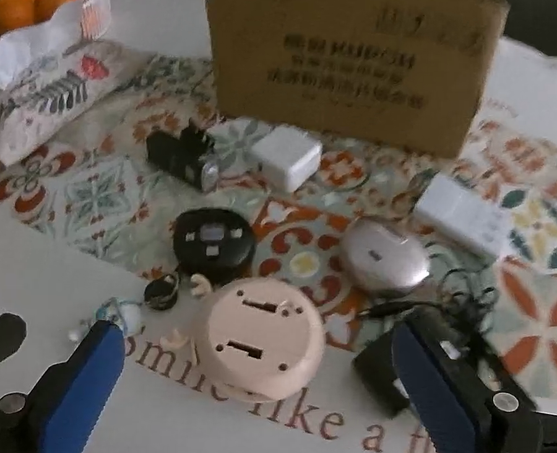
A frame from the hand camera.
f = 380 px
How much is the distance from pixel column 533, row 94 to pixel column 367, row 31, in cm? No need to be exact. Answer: About 33 cm.
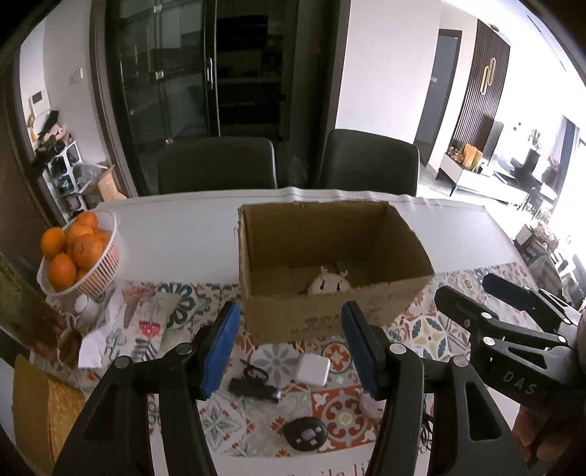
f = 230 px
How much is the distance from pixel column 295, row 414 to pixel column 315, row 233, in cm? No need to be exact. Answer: About 28 cm.
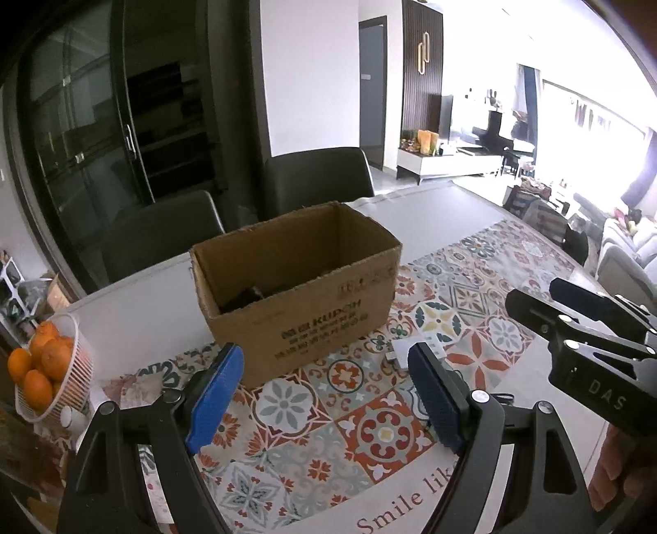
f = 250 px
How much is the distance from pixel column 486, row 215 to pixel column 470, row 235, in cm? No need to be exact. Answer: About 18 cm.
